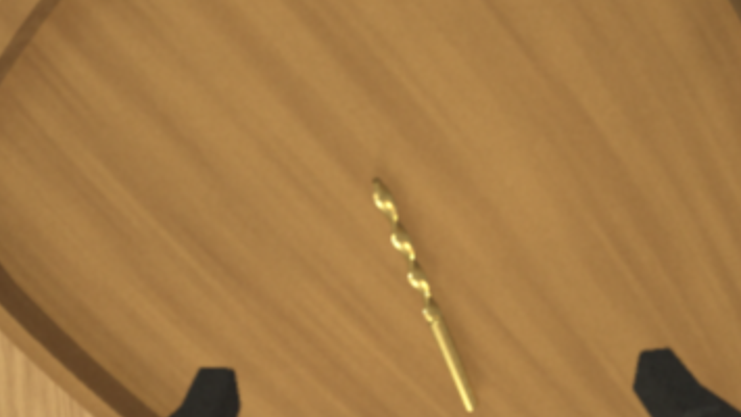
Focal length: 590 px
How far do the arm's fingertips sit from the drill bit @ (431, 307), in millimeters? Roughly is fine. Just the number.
27
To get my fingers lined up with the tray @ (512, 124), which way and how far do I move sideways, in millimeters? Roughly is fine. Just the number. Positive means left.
-15
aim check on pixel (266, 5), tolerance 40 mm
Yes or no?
No.
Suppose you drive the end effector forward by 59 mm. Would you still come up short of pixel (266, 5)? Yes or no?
No.
